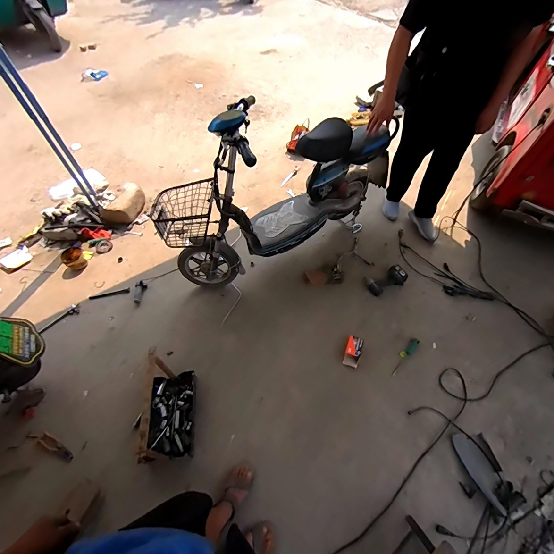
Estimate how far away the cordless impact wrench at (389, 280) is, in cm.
166.3
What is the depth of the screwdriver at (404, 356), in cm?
146.7
